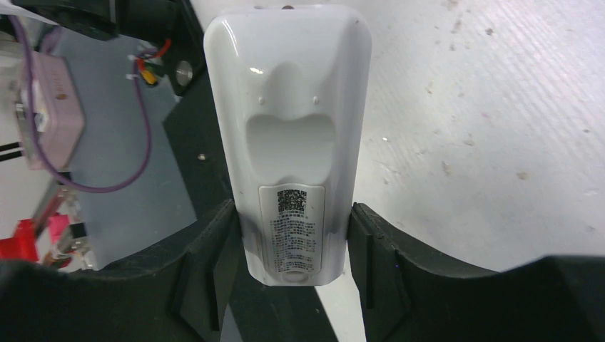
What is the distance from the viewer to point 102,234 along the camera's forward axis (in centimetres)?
58.5

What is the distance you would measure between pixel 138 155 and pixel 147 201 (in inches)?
2.86

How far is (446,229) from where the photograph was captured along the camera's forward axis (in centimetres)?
22.1

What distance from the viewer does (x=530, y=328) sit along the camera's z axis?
1.54 inches

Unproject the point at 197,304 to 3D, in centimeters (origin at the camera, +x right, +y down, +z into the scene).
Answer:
(-2.9, 3.8, 8.6)

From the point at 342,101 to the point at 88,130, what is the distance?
66.1 centimetres

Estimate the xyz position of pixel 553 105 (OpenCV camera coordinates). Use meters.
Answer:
(0.150, -0.038, 0.181)

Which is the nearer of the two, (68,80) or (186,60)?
(186,60)

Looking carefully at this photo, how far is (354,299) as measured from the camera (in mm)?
269

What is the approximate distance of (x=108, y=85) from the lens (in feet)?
1.743

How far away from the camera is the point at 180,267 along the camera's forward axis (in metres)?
0.075

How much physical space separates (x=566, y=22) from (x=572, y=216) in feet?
0.367

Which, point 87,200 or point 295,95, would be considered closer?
point 295,95

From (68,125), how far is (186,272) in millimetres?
659

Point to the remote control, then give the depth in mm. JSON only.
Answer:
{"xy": [289, 128], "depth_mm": 96}

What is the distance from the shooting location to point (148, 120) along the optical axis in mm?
456

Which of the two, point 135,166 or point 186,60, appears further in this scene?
point 135,166

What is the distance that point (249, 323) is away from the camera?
1.145ft
